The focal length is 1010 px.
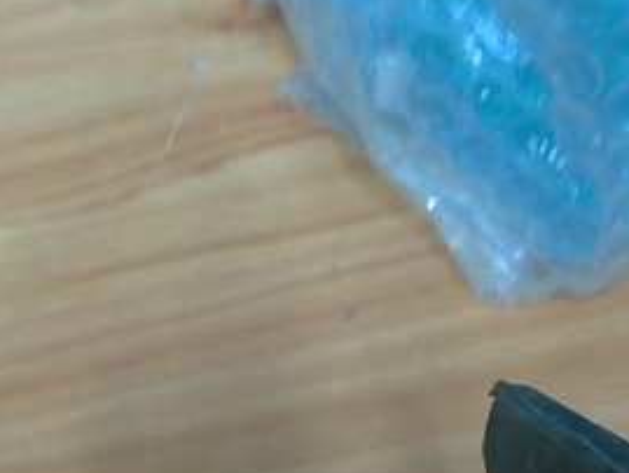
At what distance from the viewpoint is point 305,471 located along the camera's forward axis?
7.87 inches

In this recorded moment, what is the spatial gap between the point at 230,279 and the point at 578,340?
7.5 cm

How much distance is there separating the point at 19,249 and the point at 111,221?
22 millimetres

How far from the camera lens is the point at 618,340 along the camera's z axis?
0.215 m

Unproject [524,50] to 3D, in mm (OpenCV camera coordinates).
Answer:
(38, -34, 190)

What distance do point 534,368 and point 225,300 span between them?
6.7cm

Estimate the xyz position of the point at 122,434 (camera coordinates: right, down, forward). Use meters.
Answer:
(-0.040, 0.041, 0.204)

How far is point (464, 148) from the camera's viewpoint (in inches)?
8.18

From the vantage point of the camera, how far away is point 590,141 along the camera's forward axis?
0.191 meters

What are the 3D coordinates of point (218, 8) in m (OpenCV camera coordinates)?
(-0.025, -0.059, 0.261)

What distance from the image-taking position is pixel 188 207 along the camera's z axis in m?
0.231

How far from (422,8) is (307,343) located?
0.237ft

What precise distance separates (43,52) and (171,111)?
1.55 inches

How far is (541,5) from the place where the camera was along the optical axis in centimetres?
18.2

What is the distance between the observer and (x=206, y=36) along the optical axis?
0.843 ft

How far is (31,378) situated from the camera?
21.0 cm

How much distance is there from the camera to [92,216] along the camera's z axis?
0.230 metres
